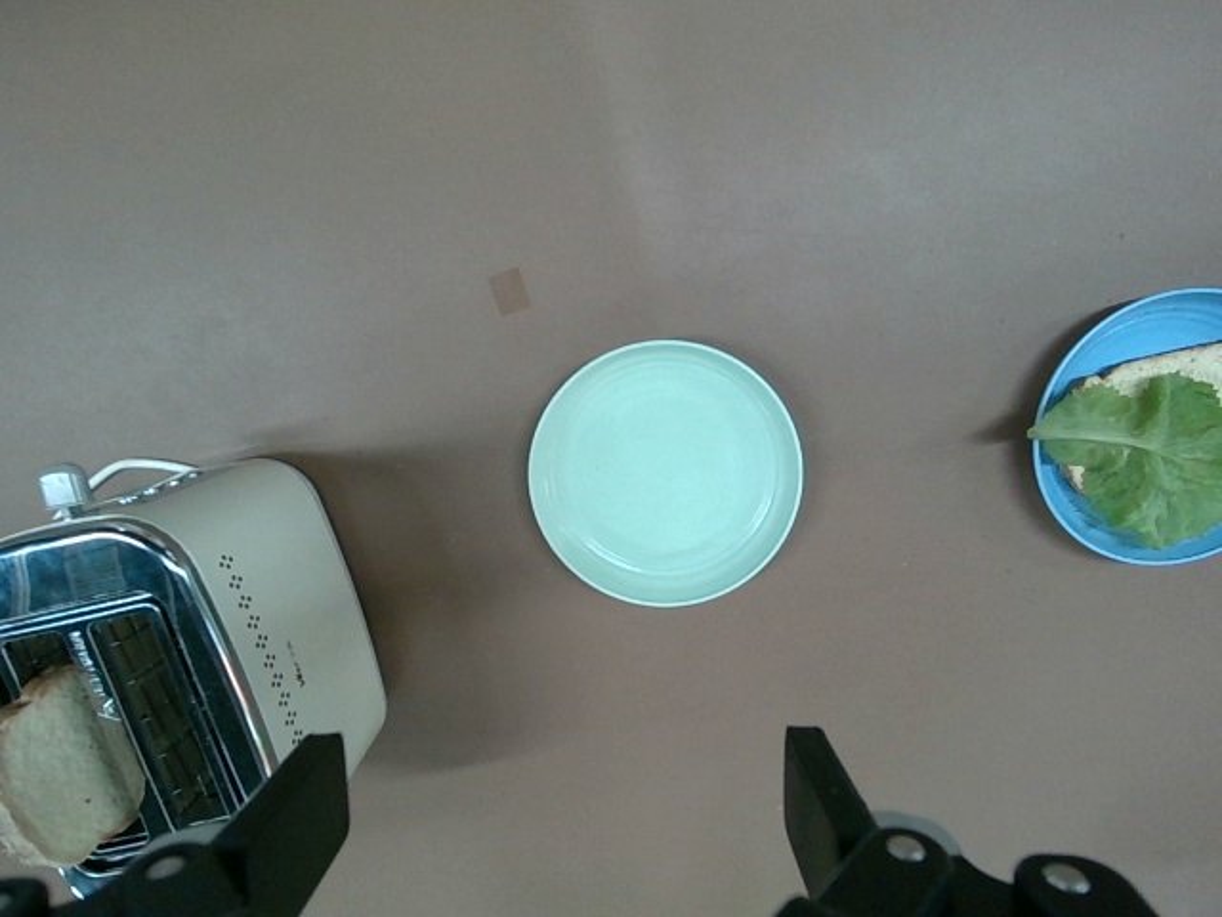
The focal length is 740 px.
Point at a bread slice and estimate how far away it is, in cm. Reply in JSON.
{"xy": [60, 774], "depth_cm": 40.8}
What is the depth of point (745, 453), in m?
0.545
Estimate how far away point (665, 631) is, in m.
0.590
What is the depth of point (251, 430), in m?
0.566
